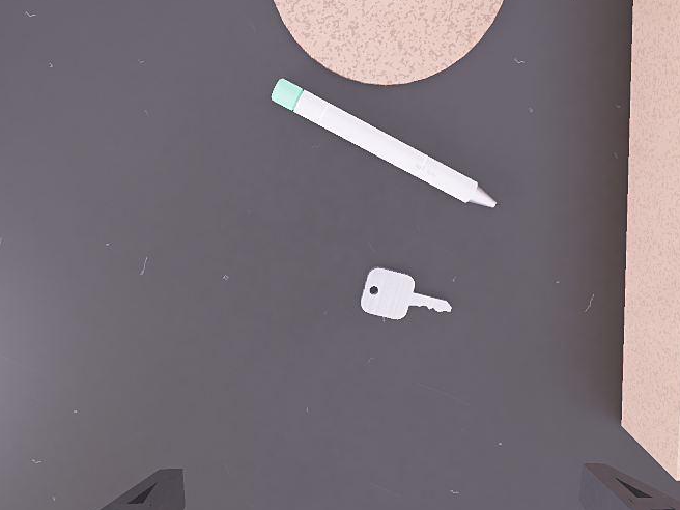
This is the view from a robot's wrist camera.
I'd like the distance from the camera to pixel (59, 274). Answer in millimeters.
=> 257 mm
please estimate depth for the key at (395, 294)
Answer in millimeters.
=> 260 mm
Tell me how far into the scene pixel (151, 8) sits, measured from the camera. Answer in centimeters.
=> 23.6 cm
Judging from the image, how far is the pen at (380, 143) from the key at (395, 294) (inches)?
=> 2.6 in
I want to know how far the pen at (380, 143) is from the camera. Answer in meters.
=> 0.240 m
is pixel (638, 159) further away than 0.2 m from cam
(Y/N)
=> Y
